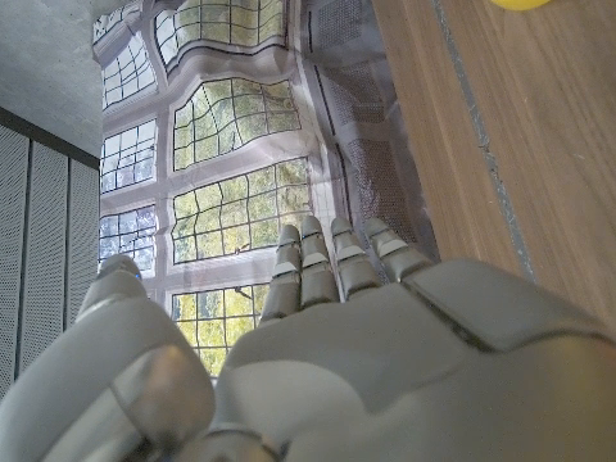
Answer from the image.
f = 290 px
Measured from the camera, pixel 8,82 is 104.1 centimeters away.
Measured from the camera, pixel 307,130 is 61.2 centimeters away.
Measured from the camera, pixel 146,35 is 76.8 centimeters away.
Measured from the camera, pixel 363,225 is 55.9 centimeters away.
Measured from the camera, pixel 75,148 is 147.0 centimeters away.
